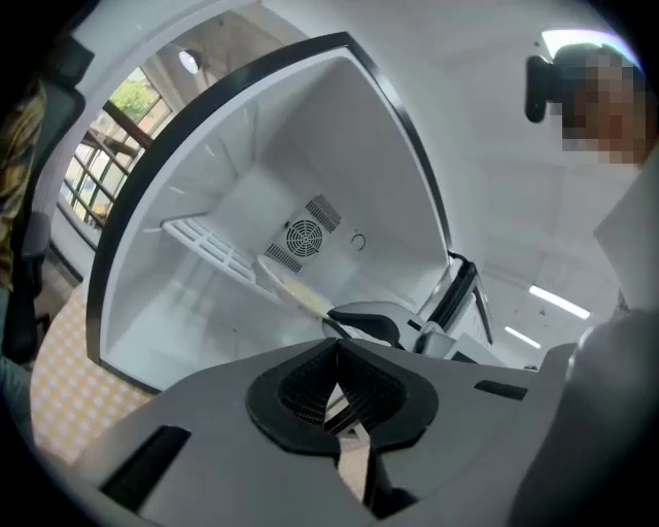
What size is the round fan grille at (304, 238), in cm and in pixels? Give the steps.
Physical size ~ 8.1 cm
Edges: (304, 219), (304, 256)
Size in pixels = 256 - 219 = 37 px
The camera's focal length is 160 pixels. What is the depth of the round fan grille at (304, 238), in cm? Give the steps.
Depth = focal length * physical size / size in pixels = 160 * 8.1 / 37 = 35.0 cm
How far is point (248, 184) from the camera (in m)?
0.250
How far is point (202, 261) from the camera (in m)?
0.250
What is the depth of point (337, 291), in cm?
42.0
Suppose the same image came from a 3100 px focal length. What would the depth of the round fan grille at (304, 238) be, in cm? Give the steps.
Depth = focal length * physical size / size in pixels = 3100 * 8.1 / 37 = 678.6 cm
